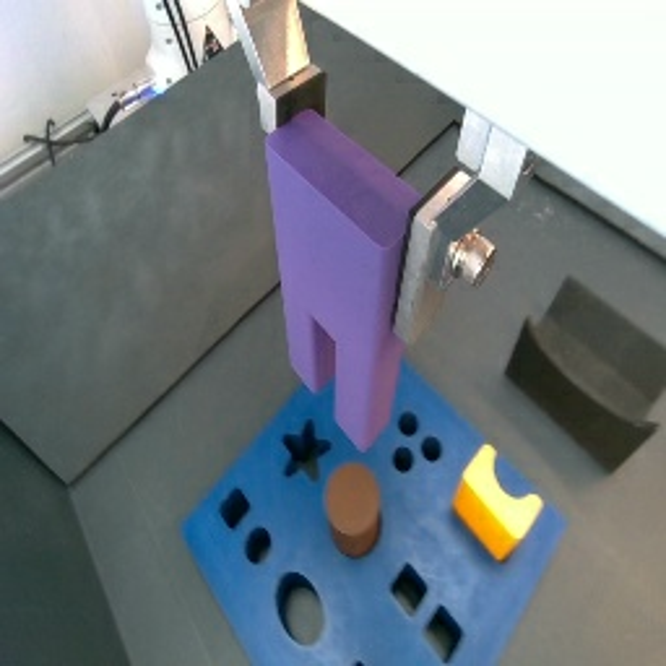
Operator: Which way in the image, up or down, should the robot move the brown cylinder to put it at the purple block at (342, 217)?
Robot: up
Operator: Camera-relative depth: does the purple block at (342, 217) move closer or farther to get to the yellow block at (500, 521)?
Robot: farther
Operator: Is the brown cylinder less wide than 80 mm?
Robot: Yes.
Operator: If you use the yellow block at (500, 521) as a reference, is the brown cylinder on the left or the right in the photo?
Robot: left
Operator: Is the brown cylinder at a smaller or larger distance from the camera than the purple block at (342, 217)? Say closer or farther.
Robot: farther
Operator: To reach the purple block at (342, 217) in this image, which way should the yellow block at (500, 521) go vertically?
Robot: up
